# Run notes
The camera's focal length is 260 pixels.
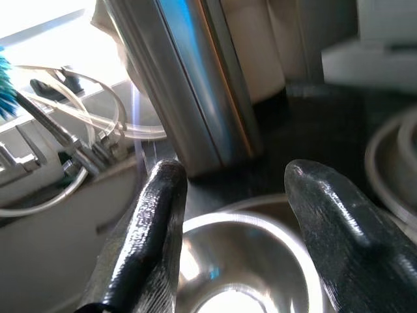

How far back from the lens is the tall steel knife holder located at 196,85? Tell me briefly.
Looks like 283mm.
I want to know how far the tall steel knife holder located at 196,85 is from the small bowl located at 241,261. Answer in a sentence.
It comes to 185mm.
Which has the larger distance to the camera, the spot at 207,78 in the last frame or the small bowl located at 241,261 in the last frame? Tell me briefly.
Looks like the spot at 207,78 in the last frame.
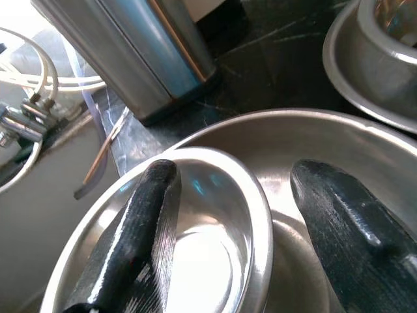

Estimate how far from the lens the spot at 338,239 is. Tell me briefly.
Looks like 67mm.
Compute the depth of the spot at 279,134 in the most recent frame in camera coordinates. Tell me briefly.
155mm.
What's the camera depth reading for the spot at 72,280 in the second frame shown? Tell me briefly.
144mm or so.
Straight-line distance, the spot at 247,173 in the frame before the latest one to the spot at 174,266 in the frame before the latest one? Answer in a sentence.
I'd say 257mm.
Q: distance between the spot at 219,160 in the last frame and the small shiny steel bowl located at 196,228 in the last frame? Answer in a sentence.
They're about 55mm apart.
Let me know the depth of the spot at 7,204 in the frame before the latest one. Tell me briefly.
Roughly 460mm.
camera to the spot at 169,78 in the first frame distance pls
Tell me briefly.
281mm or so.
